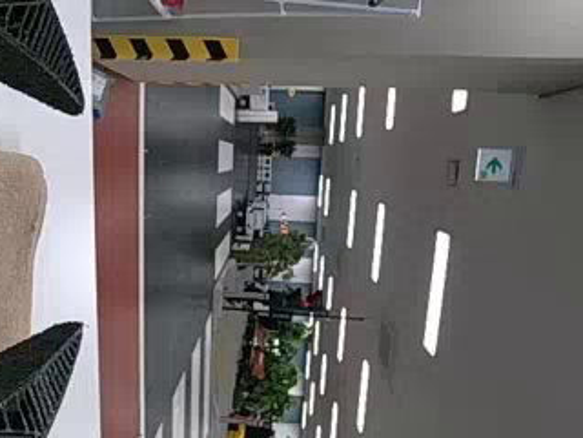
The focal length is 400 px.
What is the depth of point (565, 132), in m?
2.297
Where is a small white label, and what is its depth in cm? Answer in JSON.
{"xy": [496, 159], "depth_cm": 273.0}
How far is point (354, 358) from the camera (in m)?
7.463
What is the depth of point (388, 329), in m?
5.601
